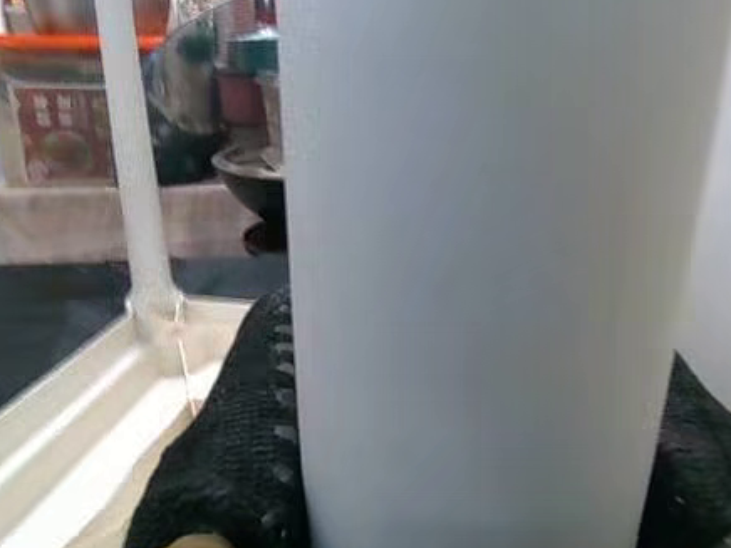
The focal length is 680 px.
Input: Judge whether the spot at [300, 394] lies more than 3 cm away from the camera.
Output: Yes
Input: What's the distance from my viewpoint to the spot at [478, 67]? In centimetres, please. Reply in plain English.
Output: About 5 cm.
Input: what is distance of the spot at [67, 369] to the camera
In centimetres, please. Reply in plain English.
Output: I'd estimate 44 cm.
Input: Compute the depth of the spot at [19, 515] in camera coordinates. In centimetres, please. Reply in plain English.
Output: That's 33 cm.
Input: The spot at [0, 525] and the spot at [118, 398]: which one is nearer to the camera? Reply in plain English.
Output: The spot at [0, 525], it seems.
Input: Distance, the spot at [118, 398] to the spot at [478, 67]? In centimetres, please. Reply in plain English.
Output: My estimate is 42 cm.
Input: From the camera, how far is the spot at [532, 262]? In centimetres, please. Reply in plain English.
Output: Approximately 5 cm.
